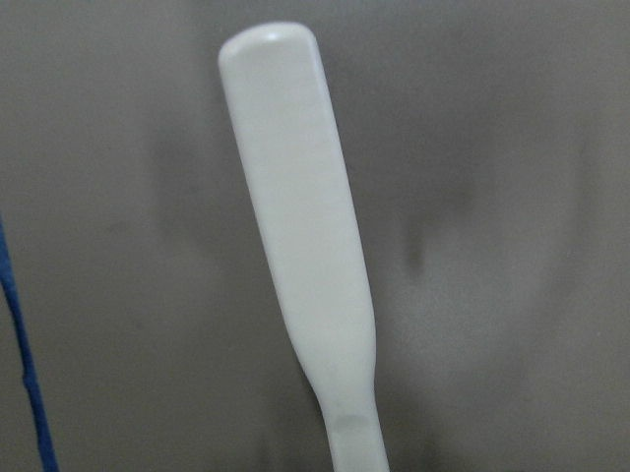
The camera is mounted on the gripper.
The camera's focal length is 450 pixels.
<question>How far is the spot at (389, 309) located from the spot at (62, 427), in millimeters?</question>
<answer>211 mm</answer>
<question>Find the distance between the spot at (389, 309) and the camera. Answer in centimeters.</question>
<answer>25 cm</answer>
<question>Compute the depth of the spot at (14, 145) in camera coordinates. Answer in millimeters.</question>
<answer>241 mm</answer>
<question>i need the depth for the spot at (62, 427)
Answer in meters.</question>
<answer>0.28 m</answer>
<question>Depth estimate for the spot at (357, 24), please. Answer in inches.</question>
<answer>9 in</answer>
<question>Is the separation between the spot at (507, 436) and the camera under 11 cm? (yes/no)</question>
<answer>no</answer>
